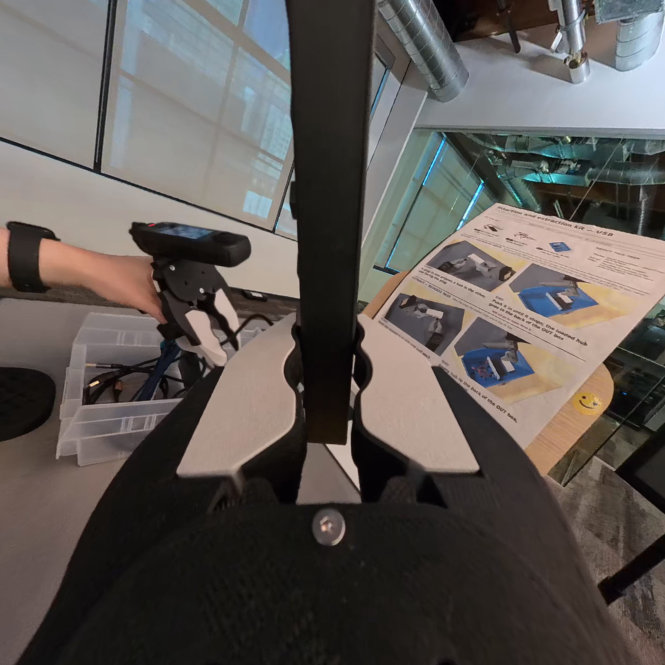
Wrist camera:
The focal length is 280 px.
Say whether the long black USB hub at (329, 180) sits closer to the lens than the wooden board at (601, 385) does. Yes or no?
Yes.

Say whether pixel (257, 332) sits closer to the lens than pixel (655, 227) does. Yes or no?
Yes.

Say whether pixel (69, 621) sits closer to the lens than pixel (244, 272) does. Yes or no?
Yes.

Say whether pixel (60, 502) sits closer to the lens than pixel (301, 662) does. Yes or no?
No.

